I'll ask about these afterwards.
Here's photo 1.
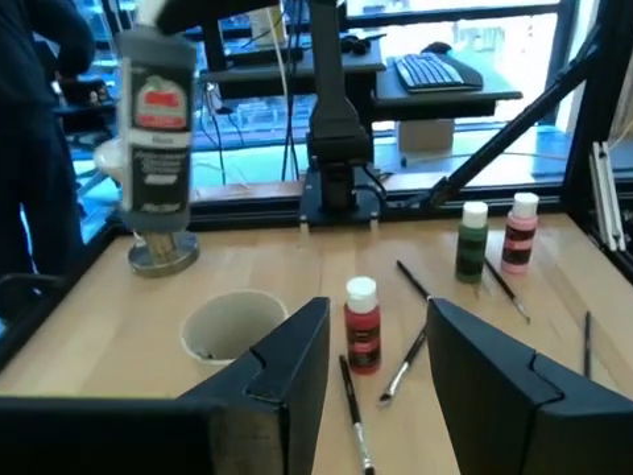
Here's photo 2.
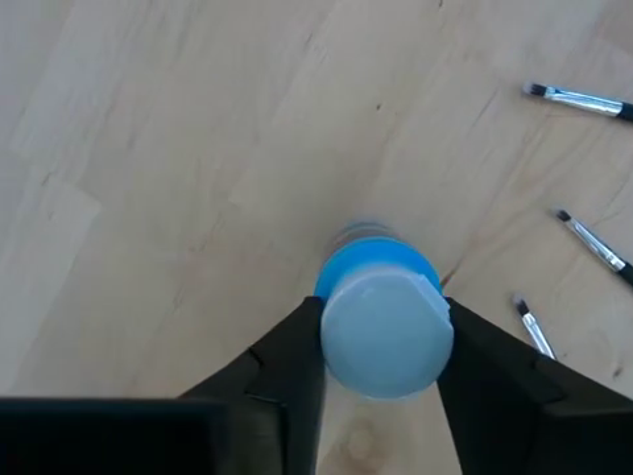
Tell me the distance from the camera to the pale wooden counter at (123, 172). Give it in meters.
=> Approximately 0.182 meters
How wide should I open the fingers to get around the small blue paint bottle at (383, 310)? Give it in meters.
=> Approximately 0.027 meters
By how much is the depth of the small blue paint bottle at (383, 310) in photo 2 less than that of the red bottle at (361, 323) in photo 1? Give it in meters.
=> 0.297 meters
